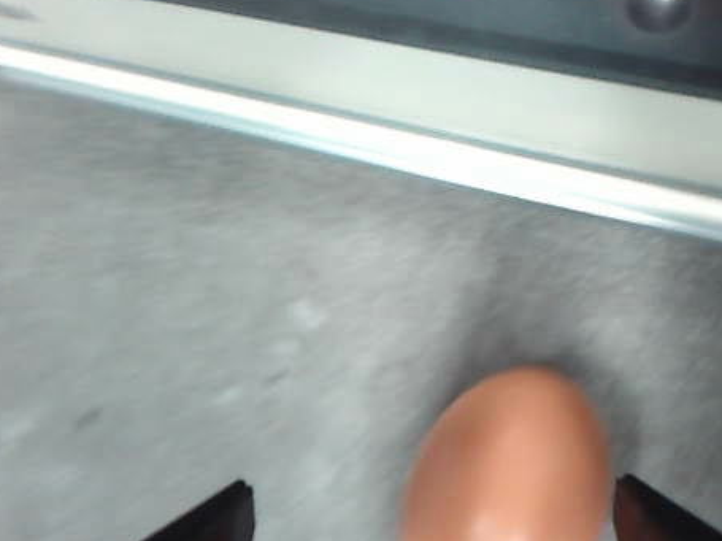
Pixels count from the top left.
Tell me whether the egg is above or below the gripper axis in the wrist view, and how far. Down: 14 mm.
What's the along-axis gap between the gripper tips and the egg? 19 mm.
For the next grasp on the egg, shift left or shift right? Right.
